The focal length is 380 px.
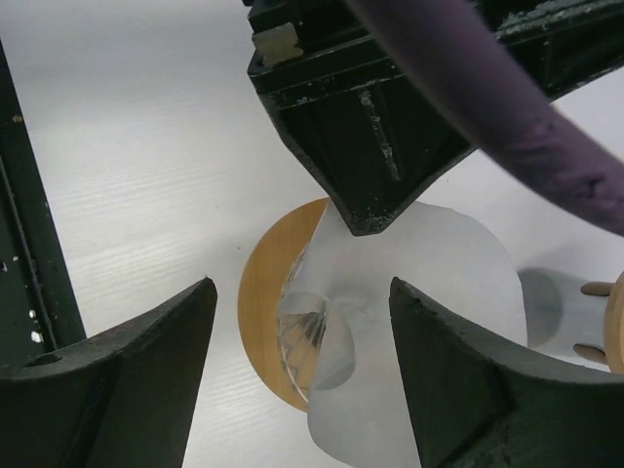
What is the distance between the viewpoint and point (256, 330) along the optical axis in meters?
0.19

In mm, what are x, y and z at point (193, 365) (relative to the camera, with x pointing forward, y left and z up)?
(122, 38, -41)

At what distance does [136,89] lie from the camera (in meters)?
0.32

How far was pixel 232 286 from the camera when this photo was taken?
331mm

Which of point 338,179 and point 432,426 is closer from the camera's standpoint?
point 432,426

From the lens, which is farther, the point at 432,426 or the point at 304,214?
the point at 304,214

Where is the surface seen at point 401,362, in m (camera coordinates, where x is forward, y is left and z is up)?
(0.133, -0.031, -0.044)

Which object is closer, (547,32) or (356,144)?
(547,32)

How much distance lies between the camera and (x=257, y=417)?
0.33m

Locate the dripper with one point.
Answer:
(261,303)

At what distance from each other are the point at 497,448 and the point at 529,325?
0.39m

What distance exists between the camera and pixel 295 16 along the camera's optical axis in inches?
3.02

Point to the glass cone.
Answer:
(310, 336)

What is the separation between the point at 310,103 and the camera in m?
0.10

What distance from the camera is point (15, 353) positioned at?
0.942ft

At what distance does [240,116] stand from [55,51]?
6.06 inches

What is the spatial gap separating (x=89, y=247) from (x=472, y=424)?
31.3cm

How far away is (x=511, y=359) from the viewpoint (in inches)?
3.00

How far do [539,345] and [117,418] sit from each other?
1.447 feet
